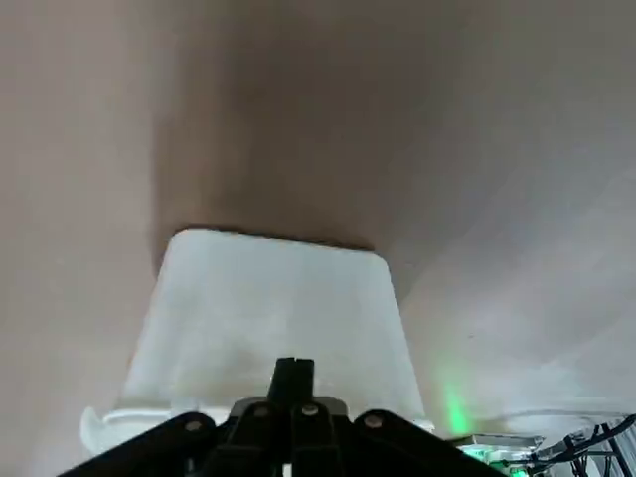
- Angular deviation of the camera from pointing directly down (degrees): 51
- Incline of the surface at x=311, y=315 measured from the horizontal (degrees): 85
